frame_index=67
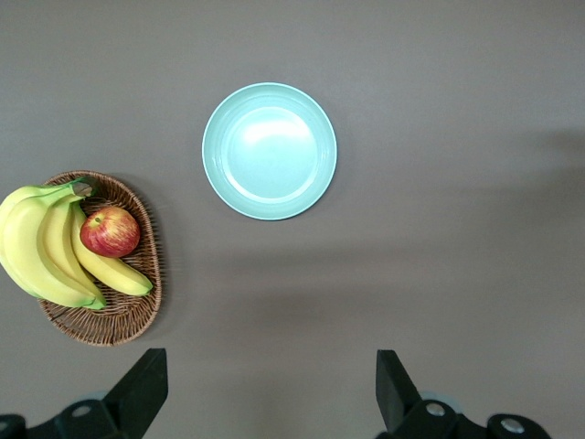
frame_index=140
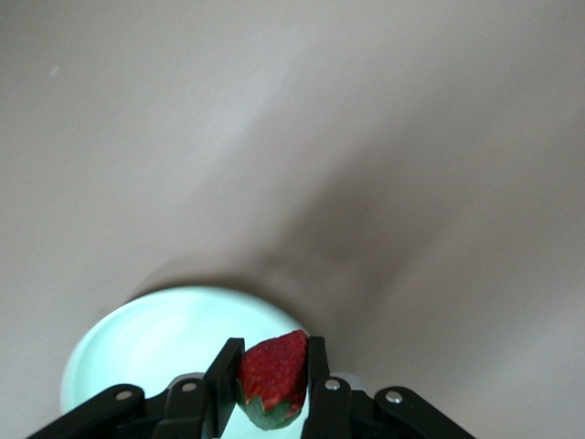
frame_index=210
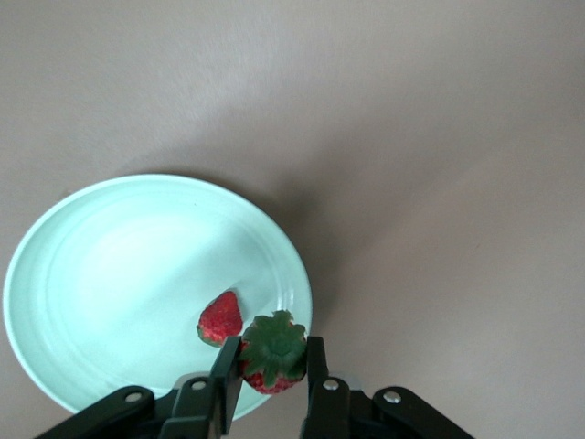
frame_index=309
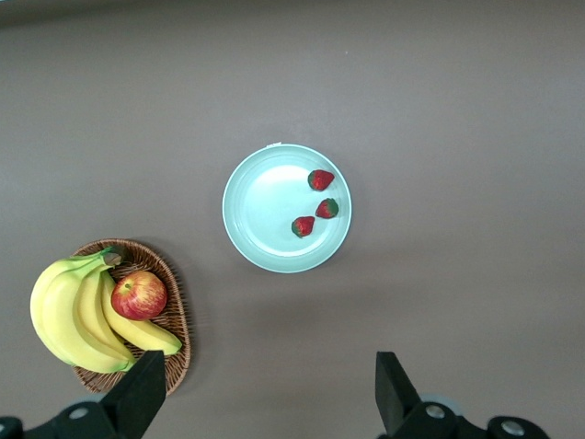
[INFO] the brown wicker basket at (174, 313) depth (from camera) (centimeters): 57
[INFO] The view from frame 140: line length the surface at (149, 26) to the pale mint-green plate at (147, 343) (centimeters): 23
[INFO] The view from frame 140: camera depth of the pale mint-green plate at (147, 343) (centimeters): 28
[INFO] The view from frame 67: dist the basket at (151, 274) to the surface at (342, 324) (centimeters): 32
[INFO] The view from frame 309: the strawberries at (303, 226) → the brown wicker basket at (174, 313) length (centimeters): 25
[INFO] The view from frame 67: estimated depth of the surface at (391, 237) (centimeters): 55
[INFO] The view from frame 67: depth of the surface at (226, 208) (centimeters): 56
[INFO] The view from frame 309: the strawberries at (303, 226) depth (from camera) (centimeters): 54
